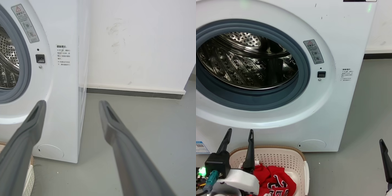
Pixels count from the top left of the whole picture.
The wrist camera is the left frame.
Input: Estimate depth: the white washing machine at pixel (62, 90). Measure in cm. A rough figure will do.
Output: 35 centimeters
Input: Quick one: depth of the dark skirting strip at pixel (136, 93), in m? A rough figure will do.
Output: 1.06 meters
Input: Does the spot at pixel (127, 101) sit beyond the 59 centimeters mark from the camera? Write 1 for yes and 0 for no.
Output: 1
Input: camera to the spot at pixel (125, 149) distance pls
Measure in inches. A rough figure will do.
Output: 3 inches
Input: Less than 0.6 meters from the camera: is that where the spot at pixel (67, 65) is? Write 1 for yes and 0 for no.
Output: 1
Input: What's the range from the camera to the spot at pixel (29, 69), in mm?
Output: 334 millimeters
